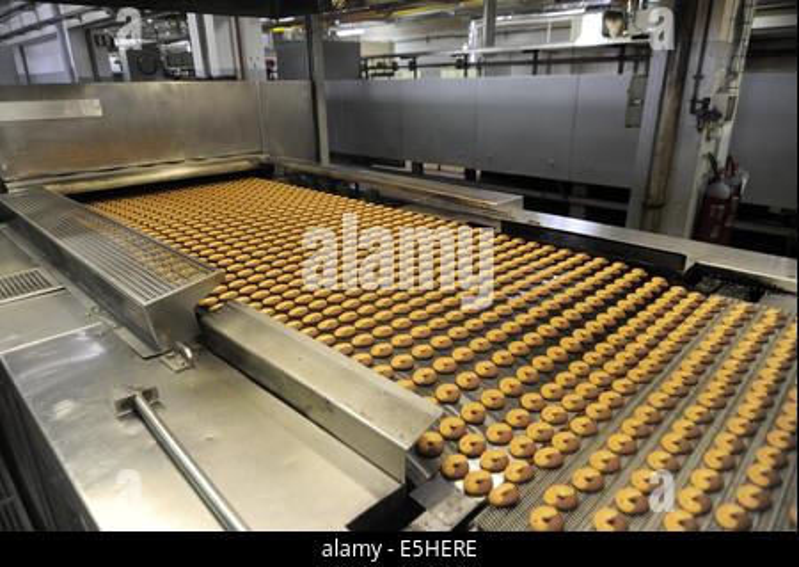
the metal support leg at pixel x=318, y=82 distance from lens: 4.21m.
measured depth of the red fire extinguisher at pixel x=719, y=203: 3.81m.
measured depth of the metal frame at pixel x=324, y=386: 1.53m.
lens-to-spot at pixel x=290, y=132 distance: 4.22m.
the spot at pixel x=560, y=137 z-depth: 4.60m.
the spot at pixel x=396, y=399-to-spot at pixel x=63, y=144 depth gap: 1.82m.
